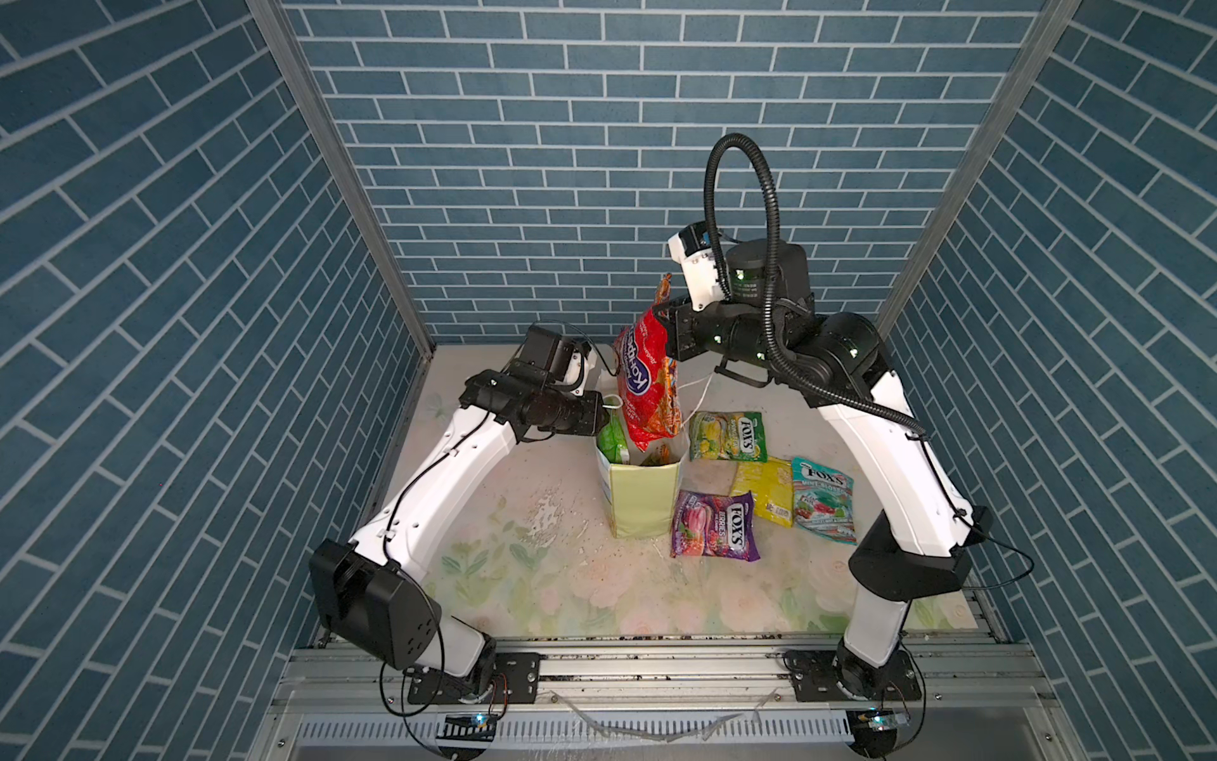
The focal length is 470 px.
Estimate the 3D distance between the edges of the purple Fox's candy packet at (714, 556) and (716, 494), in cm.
12.0
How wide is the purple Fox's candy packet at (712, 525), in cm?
15.6
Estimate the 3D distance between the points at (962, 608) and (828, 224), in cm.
78.4
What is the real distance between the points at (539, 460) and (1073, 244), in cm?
98.6
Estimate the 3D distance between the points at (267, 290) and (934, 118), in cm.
117.4
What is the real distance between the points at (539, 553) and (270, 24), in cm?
96.1
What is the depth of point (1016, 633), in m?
0.819
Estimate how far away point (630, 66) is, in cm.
77.6
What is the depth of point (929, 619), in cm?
82.1
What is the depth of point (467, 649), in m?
0.619
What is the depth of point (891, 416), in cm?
41.9
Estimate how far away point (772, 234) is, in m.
0.381
